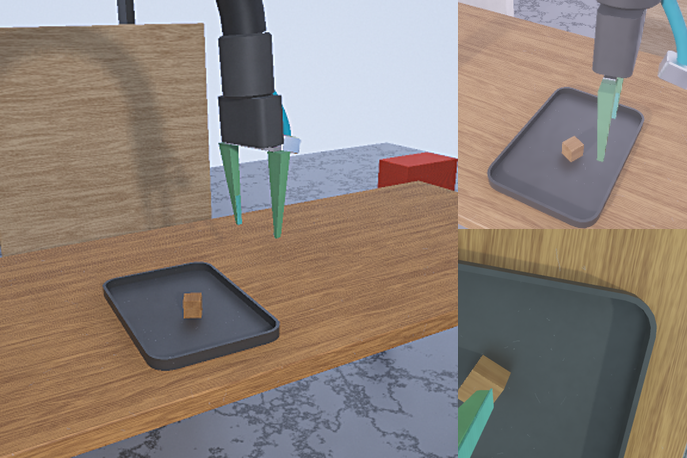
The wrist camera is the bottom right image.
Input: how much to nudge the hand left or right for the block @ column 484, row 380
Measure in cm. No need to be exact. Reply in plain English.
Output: Taken left-right from the claw, the block @ column 484, row 380 is located 8 centimetres left.
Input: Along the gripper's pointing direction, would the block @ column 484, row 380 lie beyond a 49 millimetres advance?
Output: yes
